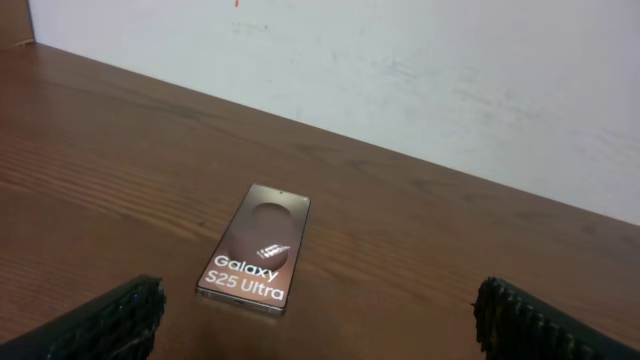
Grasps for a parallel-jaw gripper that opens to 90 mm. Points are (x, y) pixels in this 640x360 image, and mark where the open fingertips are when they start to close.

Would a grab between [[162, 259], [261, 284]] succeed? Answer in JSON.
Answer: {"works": false, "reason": "finger_hits_object"}

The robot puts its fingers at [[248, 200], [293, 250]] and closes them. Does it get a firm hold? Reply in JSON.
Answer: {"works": false, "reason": "too_narrow"}

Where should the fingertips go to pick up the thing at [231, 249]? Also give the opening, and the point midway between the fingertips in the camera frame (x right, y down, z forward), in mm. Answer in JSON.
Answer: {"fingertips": [[220, 227], [305, 248]], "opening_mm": 89, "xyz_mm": [-60, 60, 334]}

